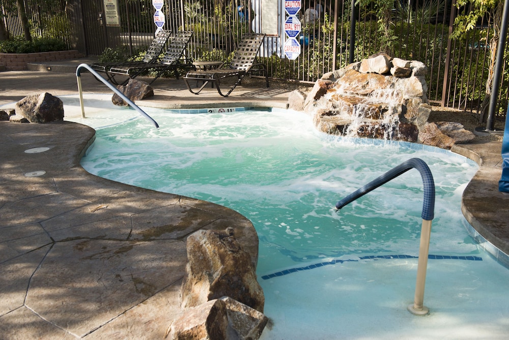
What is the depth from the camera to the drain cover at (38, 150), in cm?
552.0
